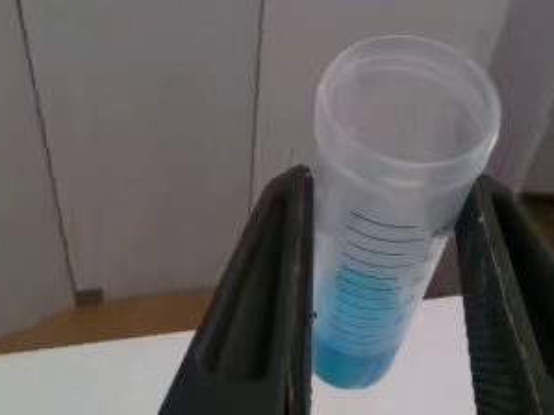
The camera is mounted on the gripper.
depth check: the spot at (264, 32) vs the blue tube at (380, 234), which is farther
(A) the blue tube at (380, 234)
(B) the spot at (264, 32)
B
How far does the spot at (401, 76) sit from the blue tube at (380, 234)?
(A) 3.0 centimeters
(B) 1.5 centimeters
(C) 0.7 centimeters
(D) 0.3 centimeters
A
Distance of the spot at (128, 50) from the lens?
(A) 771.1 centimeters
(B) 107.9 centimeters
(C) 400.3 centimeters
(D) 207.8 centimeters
B
